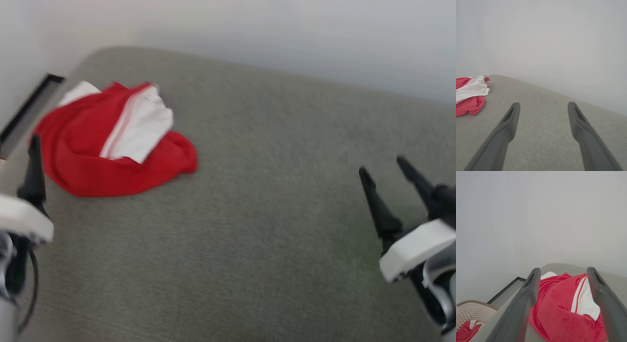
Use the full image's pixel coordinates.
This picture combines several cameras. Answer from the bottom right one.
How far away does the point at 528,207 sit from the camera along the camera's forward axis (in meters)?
0.61

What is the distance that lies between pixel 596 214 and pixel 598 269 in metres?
0.28

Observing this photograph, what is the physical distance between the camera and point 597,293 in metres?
0.07

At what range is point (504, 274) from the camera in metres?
0.85

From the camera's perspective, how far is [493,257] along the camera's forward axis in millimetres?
734

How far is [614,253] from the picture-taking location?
0.50 metres

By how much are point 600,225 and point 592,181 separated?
0.19 metres

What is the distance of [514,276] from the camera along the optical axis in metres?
0.94

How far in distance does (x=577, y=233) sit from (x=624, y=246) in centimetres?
22.8

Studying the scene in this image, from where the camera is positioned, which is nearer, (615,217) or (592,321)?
(592,321)

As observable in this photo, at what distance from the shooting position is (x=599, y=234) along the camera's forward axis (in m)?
0.50

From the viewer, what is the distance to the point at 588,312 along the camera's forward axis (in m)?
0.25

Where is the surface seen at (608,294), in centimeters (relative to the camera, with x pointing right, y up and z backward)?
(4.1, -2.4, -6.5)

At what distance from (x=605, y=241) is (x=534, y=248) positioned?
395 millimetres

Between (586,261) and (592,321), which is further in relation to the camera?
(586,261)

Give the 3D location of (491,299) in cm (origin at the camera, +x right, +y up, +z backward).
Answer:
(-31.7, -27.8, -82.6)

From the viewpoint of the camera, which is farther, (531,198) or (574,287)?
(531,198)
